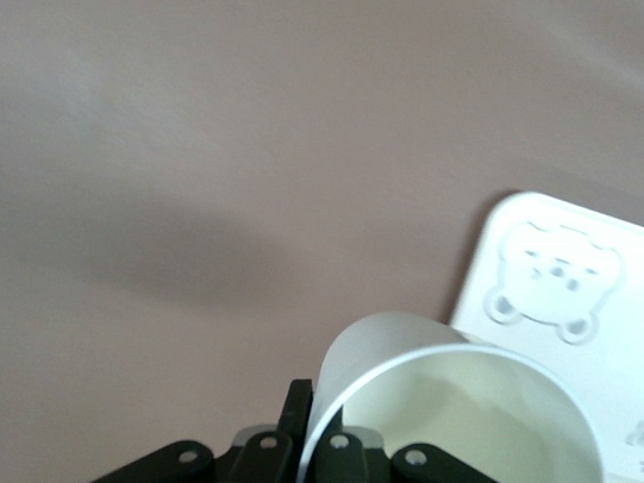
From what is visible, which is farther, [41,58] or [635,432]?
[635,432]

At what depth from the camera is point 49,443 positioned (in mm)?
367

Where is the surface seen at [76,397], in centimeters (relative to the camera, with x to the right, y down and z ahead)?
(-19.0, 12.1, 36.2)

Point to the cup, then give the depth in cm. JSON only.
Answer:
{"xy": [470, 424], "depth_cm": 17.8}

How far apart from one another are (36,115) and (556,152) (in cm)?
37.8

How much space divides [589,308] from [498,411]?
22.8 cm

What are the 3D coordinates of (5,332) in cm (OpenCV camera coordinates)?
(-23.8, 6.9, 35.6)

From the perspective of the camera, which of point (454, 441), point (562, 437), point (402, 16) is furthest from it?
point (402, 16)

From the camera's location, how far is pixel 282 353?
357 millimetres

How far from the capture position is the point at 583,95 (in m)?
0.332

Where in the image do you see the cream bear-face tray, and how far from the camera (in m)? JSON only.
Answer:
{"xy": [626, 340], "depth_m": 0.350}

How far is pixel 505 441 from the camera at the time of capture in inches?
6.40

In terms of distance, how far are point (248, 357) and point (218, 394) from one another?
0.038m

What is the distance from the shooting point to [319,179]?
0.341 metres

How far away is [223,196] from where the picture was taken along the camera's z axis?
342 mm

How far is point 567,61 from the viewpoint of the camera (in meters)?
0.329

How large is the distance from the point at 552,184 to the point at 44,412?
0.428 metres

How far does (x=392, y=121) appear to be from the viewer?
1.100 feet

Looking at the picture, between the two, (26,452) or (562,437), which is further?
(26,452)
